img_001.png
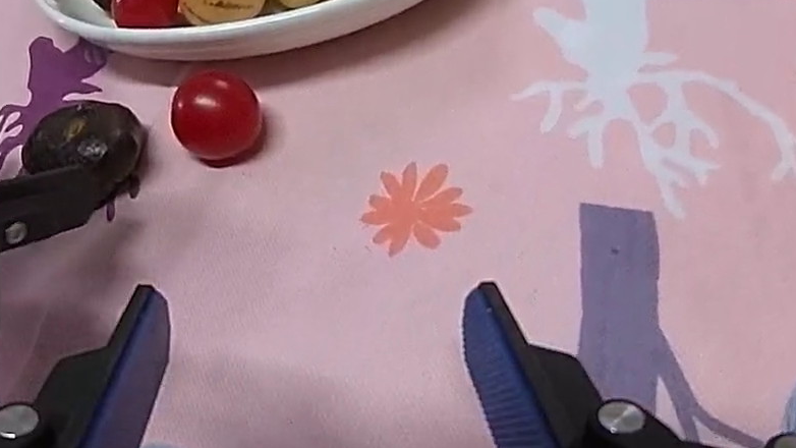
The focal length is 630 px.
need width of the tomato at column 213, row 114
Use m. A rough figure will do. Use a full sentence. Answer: Edge to edge, the tomato at column 213, row 114 spans 0.03 metres.
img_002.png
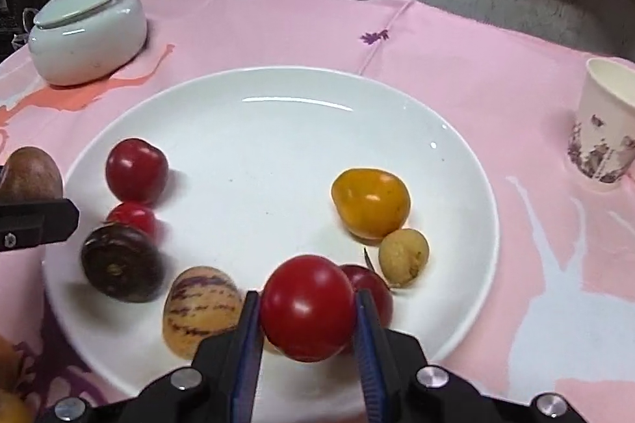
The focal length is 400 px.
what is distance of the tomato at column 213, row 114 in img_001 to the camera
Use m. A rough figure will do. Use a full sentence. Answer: The tomato at column 213, row 114 in img_001 has a depth from the camera of 0.21 metres.
